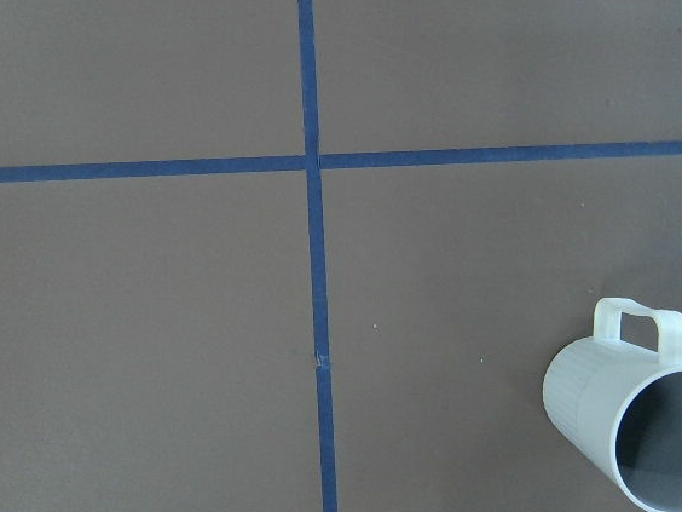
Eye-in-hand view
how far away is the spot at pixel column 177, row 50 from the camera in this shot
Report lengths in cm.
36.8 cm
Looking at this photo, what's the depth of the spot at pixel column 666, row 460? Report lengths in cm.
35.3 cm
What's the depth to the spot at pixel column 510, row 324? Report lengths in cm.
39.1 cm
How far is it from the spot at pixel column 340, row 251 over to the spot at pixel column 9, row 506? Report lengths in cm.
27.9 cm
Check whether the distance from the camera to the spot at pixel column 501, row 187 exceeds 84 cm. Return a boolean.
false
